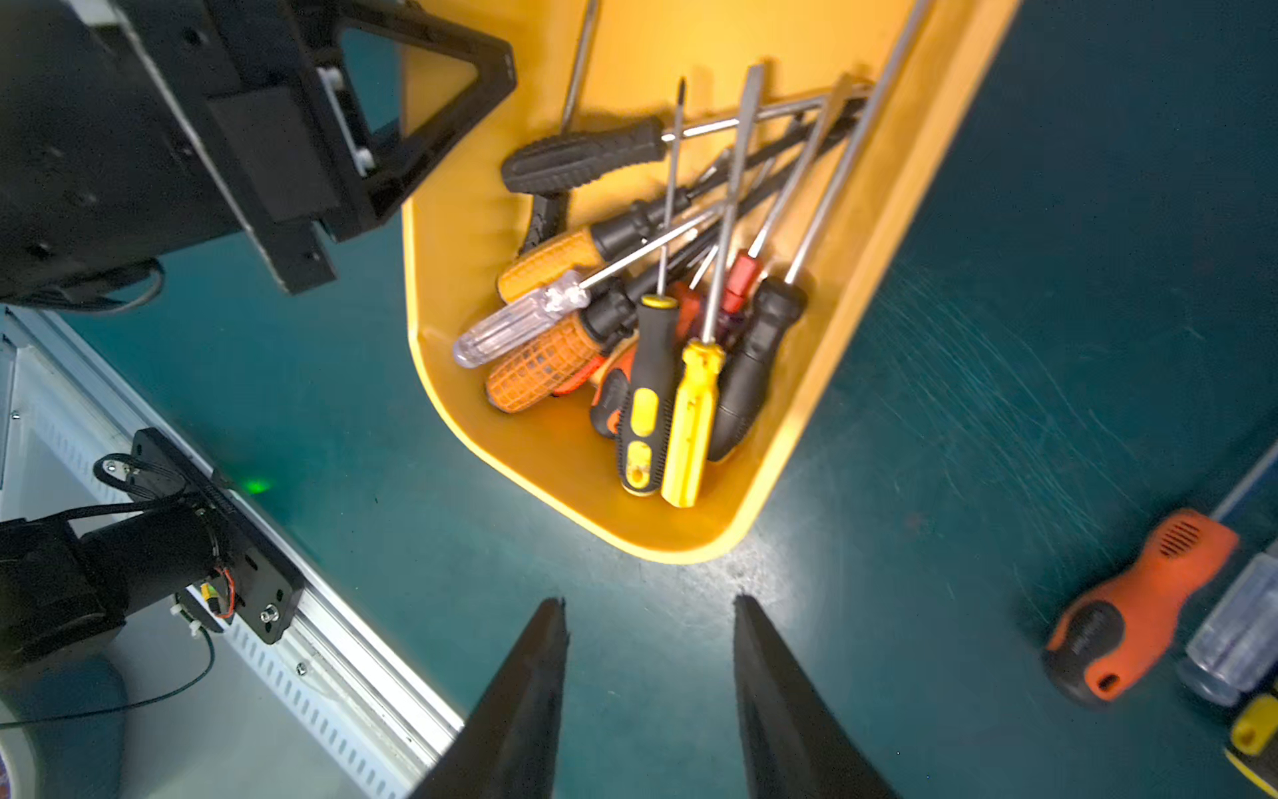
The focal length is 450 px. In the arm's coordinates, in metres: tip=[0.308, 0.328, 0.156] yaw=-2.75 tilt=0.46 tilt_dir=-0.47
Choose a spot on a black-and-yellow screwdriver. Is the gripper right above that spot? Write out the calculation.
Black-and-yellow screwdriver: at (654, 373)
Spot straight below the gripper: (707, 498)
Gap right in the picture ≈ -0.022 m
Gap up in the picture ≈ 0.046 m
Picture right, in the arm's axes = (cos(yaw), sin(yaw)) = (cos(-2.75), sin(-2.75)) = (-0.924, -0.382)
Picture up, in the arm's axes = (-sin(yaw), cos(yaw)) = (0.382, -0.924)
Move = gap right × picture right + gap up × picture up = -0.022 × (-0.924, -0.382) + 0.046 × (0.382, -0.924) = (0.038, -0.034) m
New position = tip + move = (0.308, 0.328) + (0.038, -0.034) = (0.346, 0.294) m
Length of the move = √(0.038² + (-0.034)²) = 0.051 m
Lined up (within 0.02 m)? 0.051 ≥ 0.02, so no
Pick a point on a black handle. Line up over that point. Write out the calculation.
Black handle: at (561, 162)
Spot straight below the gripper: (707, 498)
Gap right in the picture ≈ -0.064 m
Gap up in the picture ≈ 0.126 m
Picture right, in the arm's axes = (cos(yaw), sin(yaw)) = (cos(-2.75), sin(-2.75)) = (-0.924, -0.382)
Picture up, in the arm's axes = (-sin(yaw), cos(yaw)) = (0.382, -0.924)
Move = gap right × picture right + gap up × picture up = -0.064 × (-0.924, -0.382) + 0.126 × (0.382, -0.924) = (0.107, -0.092) m
New position = tip + move = (0.308, 0.328) + (0.107, -0.092) = (0.415, 0.236) m
Length of the move = √(0.107² + (-0.092)²) = 0.141 m
Lined up before moving (within 0.02 m)? 0.141 ≥ 0.02, so no
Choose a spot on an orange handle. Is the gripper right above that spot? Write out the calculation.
Orange handle: at (1115, 628)
Spot straight below the gripper: (707, 498)
Gap right in the picture ≈ 0.155 m
Gap up in the picture ≈ -0.046 m
Picture right, in the arm's axes = (cos(yaw), sin(yaw)) = (cos(-2.75), sin(-2.75)) = (-0.924, -0.382)
Picture up, in the arm's axes = (-sin(yaw), cos(yaw)) = (0.382, -0.924)
Move = gap right × picture right + gap up × picture up = 0.155 × (-0.924, -0.382) + (-0.046) × (0.382, -0.924) = (-0.161, -0.017) m
New position = tip + move = (0.308, 0.328) + (-0.161, -0.017) = (0.147, 0.311) m
Length of the move = √((-0.161)² + (-0.017)²) = 0.162 m
Lined up (within 0.02 m)? 0.162 ≥ 0.02, so no
